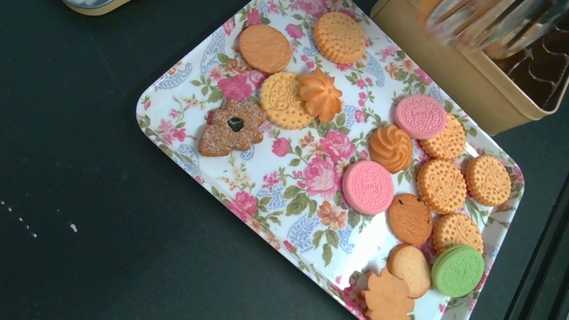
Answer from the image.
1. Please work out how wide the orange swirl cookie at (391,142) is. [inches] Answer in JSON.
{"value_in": 1.6}
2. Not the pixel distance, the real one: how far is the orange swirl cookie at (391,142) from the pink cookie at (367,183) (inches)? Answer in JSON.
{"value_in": 1.6}
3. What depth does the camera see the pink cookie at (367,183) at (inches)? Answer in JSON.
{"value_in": 10.2}
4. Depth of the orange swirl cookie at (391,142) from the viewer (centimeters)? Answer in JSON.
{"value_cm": 27.0}
